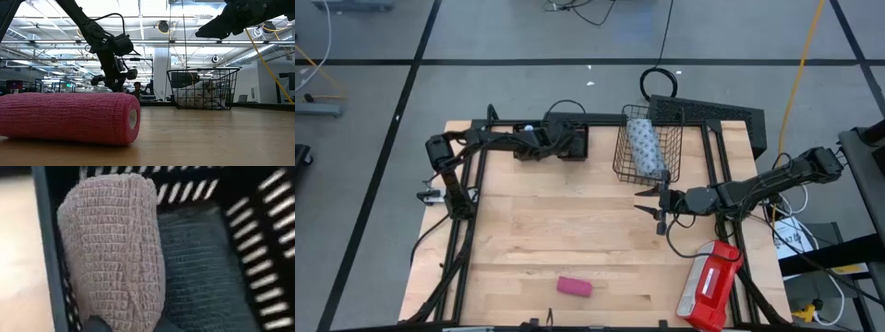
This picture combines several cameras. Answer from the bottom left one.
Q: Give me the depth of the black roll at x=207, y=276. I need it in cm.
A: Looks like 17.5 cm.
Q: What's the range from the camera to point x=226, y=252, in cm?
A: About 18.3 cm from the camera.
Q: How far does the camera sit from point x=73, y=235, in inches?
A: Close to 4.1 in.
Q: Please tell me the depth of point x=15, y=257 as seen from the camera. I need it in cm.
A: Point x=15, y=257 sits about 15.3 cm away.
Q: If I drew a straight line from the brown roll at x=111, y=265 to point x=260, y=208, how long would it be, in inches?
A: Approximately 4.1 in.
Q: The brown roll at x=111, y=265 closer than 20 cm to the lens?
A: Yes
